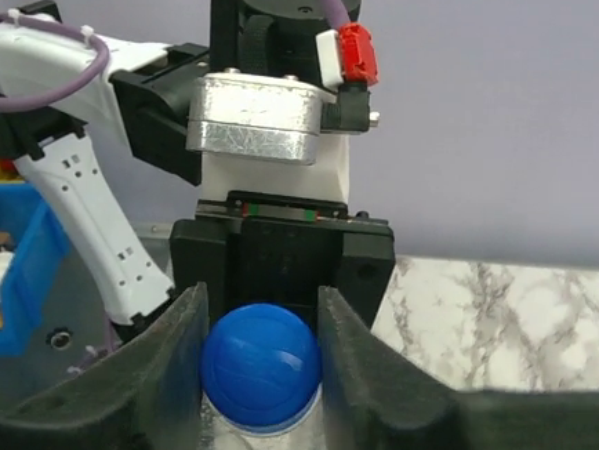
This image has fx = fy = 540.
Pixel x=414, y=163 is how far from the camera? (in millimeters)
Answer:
about 773 mm
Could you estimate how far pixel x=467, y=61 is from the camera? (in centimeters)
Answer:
about 67.1 cm
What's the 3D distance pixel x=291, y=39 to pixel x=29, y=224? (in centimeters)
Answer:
about 61.3 cm
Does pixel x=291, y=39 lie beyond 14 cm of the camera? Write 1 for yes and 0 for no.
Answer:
1
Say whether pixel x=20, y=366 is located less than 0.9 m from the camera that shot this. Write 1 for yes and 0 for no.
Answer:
1
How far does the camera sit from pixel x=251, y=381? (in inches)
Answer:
about 4.8 in
